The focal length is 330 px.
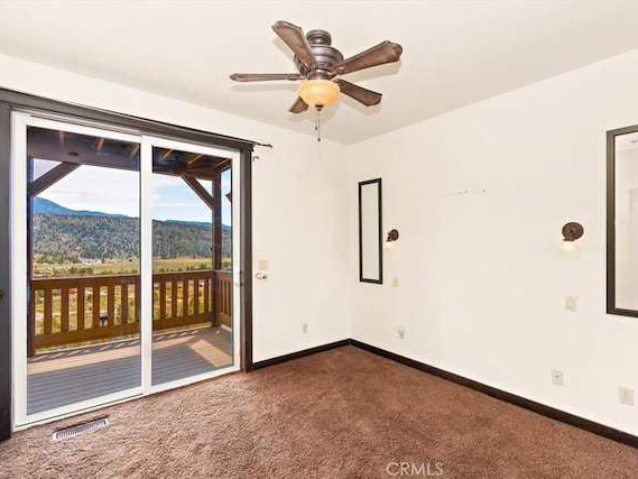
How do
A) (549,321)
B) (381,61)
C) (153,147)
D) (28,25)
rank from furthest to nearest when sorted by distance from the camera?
(153,147) > (549,321) > (28,25) > (381,61)

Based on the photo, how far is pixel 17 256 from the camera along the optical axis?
249 cm

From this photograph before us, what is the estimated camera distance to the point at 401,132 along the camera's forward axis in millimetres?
3777

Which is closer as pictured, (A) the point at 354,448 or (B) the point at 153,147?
(A) the point at 354,448

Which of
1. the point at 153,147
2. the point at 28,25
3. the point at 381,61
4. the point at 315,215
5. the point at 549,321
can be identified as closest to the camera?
the point at 381,61

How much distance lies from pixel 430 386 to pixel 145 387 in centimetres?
264

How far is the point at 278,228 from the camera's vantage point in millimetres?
3832

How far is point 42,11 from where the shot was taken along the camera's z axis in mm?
1949

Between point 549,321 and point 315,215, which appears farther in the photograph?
point 315,215

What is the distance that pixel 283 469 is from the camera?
6.71 feet

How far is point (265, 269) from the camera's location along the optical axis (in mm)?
3709

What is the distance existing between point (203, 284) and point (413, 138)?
9.19 ft

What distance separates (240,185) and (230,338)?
1665 mm

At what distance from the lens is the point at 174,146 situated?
319cm

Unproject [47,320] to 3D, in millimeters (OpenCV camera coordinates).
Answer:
(-2420, 721, 3014)

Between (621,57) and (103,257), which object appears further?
(103,257)

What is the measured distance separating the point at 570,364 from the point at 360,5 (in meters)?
2.90

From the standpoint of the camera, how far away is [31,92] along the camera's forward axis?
8.11ft

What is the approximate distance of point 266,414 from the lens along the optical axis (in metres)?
2.68

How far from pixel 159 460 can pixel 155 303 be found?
1.43m

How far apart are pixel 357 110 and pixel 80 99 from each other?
92.8 inches

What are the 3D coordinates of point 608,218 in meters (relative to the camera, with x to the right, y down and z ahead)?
(2.06, -0.15, 2.28)

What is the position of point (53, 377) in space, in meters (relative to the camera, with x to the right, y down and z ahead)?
(-2.43, 1.26, 3.08)
